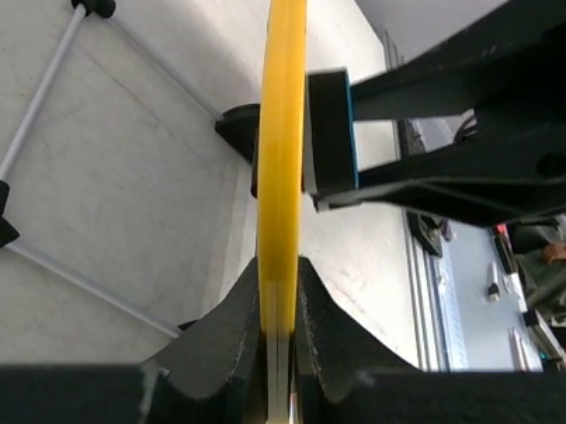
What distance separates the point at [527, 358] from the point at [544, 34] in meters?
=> 0.859
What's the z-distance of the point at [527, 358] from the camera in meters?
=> 0.913
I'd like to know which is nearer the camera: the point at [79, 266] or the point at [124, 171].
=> point at [79, 266]
